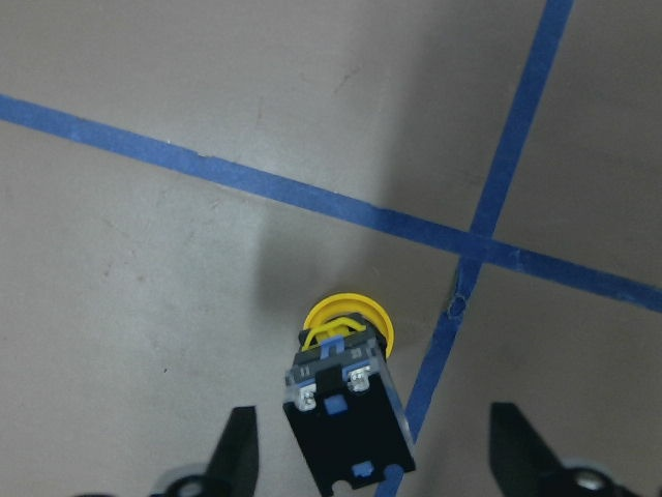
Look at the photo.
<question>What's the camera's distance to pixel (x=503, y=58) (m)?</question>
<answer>0.186</answer>
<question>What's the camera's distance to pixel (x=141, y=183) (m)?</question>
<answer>0.197</answer>
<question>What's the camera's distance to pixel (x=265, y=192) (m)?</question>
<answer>0.198</answer>
